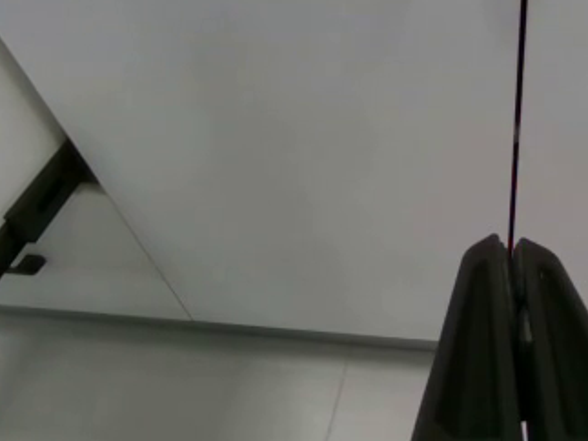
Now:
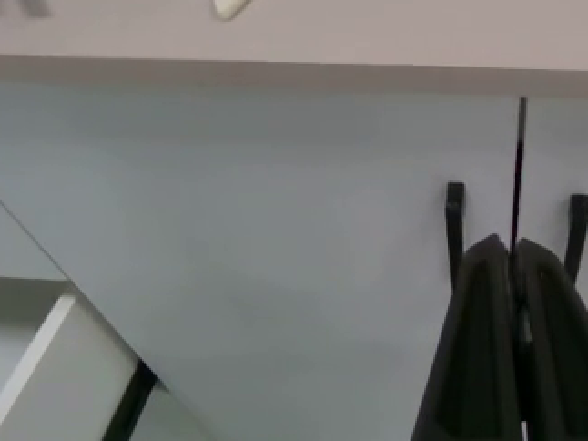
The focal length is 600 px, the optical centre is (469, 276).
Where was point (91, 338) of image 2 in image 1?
out of view
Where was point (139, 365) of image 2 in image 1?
[65, 144]
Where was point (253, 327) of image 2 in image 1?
[184, 20]
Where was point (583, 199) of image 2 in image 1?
out of view
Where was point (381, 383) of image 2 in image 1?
[354, 132]
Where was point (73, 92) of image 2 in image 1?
out of view
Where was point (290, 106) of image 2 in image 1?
out of view
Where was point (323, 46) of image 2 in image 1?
out of view
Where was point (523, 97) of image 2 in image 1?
out of view
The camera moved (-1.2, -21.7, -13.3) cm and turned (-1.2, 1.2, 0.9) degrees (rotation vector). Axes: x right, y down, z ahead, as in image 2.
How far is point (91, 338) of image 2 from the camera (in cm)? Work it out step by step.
In image 1: out of view, so can't triangulate
Depth ≈ 56.6 cm
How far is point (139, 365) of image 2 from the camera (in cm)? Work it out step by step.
In image 1: (65, 144)
Lens distortion: small
Corrected for the turn = (65, 144) rotated by (1.2, -1.2, -0.9) degrees = (42, 135)
Shift in y = 135 − 365 = -230 px
Pixels from centre = 135 − 276 = -141 px
Depth = (focal length × move down − pixels from centre × move ahead) / shift = (600 × (-21.7) − (-141) × (-13.3)) / (-230) = (-13020 − 1875.3) / (-230) = -14895.3 / (-230) = 64.8 cm
